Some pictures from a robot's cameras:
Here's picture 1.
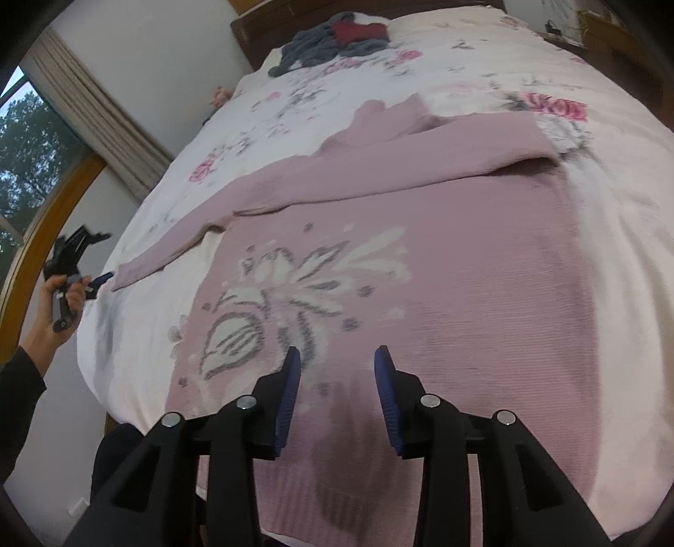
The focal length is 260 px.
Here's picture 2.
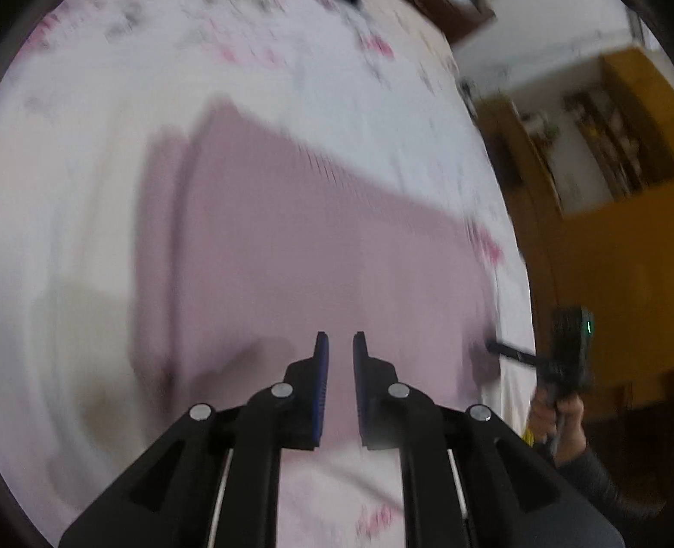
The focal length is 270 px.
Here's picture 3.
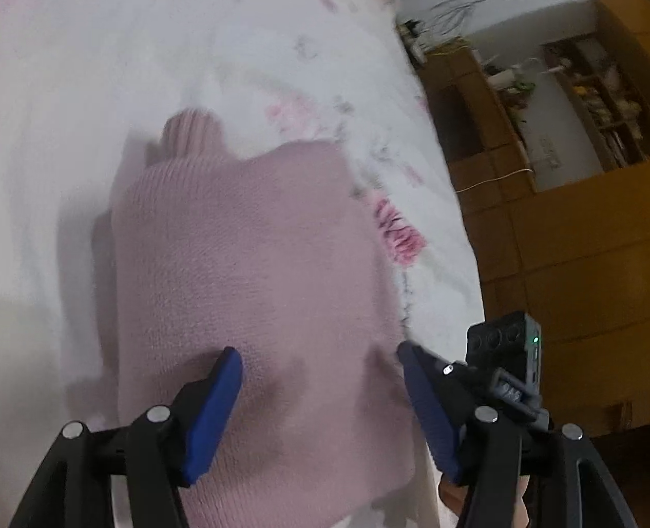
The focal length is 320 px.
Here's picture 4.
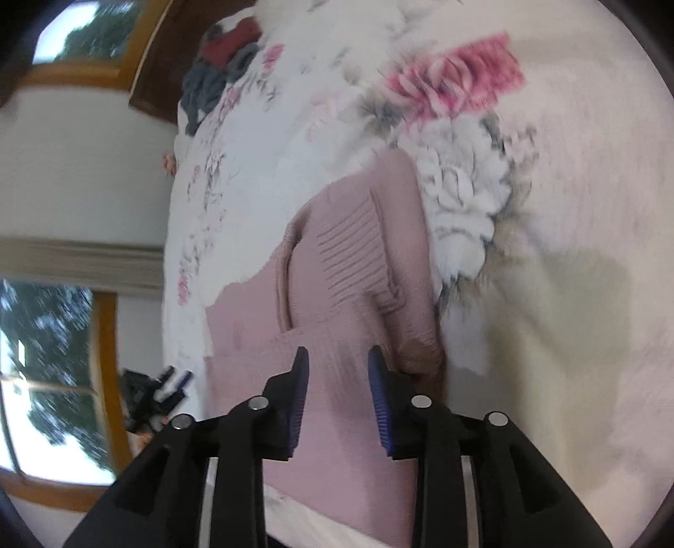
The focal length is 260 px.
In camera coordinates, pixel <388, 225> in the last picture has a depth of 164 millimeters.
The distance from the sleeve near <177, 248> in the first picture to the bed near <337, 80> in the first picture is 667 millimeters.
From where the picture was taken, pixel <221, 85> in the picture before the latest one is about 233 millimeters away.
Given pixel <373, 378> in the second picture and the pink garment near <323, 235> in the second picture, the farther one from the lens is the pink garment near <323, 235> in the second picture.
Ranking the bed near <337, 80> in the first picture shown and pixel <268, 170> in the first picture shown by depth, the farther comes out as the bed near <337, 80> in the first picture shown.
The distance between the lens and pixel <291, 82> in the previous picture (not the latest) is 308 millimeters.
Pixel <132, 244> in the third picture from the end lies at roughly 123 millimeters from the camera.
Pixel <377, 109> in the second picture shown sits 376 millimeters from the camera.
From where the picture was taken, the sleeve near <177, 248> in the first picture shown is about 418 millimeters away.
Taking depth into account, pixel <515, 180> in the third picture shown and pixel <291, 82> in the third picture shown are 1515 millimeters apart.
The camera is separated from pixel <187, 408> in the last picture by 633 millimeters.
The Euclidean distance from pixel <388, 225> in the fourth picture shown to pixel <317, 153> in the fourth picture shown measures 144 millimeters.
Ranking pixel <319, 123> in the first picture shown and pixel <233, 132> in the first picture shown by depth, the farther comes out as pixel <233, 132> in the first picture shown.
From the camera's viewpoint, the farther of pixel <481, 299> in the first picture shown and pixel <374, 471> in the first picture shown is pixel <481, 299> in the first picture shown.
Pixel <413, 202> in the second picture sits 356 millimeters from the camera.
